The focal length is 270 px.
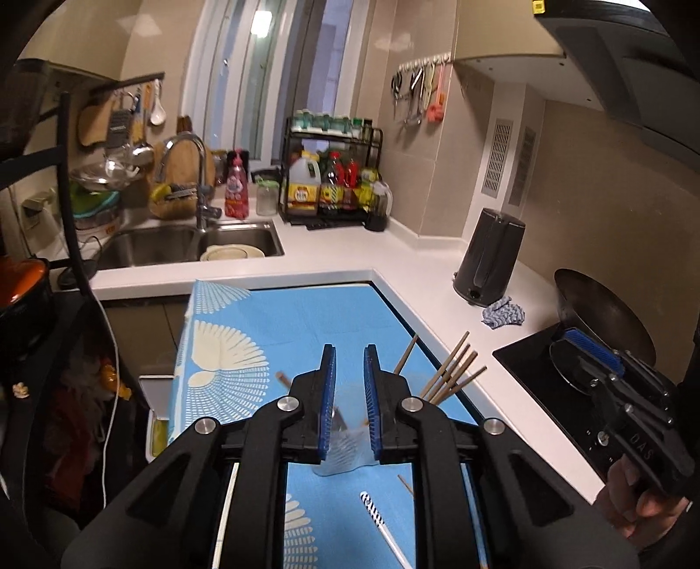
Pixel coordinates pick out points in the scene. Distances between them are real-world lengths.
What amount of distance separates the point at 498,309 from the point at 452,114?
24.80 inches

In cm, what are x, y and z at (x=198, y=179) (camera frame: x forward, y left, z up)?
(81.9, 55.5, 38.8)

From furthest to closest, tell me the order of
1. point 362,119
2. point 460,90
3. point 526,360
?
point 362,119, point 460,90, point 526,360

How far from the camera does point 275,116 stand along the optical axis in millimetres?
999

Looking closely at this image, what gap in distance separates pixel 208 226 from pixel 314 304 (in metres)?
0.62

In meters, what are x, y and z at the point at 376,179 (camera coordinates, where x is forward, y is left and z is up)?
(1.069, -0.111, 0.443)

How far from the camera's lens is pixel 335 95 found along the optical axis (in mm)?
1035

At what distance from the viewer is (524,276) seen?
0.85 m

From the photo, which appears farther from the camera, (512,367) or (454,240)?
(454,240)

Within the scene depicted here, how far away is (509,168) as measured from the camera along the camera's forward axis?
74.1cm

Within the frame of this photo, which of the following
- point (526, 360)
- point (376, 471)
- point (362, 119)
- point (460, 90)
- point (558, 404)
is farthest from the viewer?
point (362, 119)

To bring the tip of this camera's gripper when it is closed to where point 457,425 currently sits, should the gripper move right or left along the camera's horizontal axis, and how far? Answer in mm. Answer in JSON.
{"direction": "right", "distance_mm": 35}

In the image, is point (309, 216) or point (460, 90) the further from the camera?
point (309, 216)

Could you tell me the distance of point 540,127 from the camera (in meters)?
0.67

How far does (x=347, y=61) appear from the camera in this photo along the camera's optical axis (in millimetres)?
936

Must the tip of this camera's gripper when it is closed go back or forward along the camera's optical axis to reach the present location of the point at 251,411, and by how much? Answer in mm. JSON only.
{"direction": "forward", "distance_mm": 244}

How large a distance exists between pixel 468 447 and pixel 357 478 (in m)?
0.33

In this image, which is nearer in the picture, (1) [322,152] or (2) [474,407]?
(2) [474,407]

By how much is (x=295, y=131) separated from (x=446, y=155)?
55.9 cm

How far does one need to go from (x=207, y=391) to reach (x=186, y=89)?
3.846ft

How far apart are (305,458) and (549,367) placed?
2.056ft

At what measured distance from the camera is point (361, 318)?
0.63 m

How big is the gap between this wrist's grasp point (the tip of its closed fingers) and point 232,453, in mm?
77

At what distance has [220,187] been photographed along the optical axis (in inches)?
38.16

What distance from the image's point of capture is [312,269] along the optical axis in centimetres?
71.1

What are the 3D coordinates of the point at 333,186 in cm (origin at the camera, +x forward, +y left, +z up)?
(101.2, 6.7, 38.8)

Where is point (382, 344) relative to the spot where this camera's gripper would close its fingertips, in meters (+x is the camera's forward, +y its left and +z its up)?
(0.433, -0.070, -0.093)
